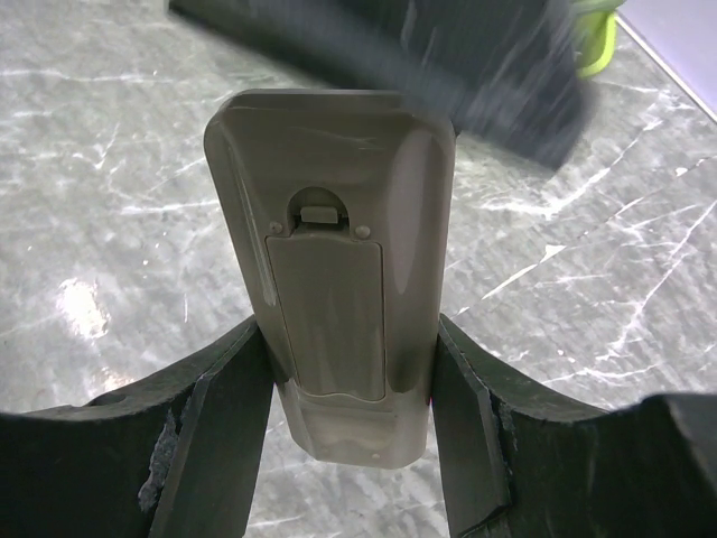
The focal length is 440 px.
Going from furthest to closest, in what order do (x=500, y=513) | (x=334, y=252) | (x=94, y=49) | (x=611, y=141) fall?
(x=611, y=141)
(x=94, y=49)
(x=334, y=252)
(x=500, y=513)

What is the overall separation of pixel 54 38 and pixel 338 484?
1.447 feet

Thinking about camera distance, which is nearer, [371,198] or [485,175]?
[371,198]

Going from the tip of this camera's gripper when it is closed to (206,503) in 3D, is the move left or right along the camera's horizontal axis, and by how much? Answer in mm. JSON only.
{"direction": "left", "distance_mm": 26}

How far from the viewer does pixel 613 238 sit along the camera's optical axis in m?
0.405

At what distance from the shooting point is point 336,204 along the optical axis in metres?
0.087

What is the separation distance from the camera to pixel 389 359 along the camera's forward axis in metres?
0.116

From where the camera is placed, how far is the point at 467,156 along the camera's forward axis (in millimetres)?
413

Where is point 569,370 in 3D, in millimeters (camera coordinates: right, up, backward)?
(161, -82, -346)

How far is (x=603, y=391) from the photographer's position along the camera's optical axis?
0.344 m

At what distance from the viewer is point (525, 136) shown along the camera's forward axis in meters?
0.065

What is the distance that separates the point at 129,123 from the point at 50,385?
0.213 m

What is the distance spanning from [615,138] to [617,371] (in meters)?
0.249

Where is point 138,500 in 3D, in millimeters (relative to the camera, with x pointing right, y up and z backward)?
(-34, -35, -65)

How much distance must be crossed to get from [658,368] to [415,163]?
37.8 cm

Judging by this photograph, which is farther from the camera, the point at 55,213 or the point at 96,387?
the point at 55,213

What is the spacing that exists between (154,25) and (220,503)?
453mm

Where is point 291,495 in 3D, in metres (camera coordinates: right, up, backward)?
(-0.048, -0.147, -0.280)

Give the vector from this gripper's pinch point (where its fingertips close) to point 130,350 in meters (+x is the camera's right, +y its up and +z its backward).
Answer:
(-0.155, -0.038, -0.148)

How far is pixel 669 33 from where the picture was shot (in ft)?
1.705

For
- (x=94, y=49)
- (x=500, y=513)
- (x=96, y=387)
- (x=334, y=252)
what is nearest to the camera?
(x=500, y=513)

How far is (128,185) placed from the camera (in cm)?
34.4

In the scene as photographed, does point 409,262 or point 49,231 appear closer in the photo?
point 409,262

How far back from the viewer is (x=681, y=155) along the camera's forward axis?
46.4cm

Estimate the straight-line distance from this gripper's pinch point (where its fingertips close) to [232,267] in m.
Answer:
0.207

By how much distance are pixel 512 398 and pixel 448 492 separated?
4.5cm

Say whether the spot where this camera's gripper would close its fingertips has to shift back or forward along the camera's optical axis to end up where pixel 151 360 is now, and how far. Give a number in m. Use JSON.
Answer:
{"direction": "forward", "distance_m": 0.148}
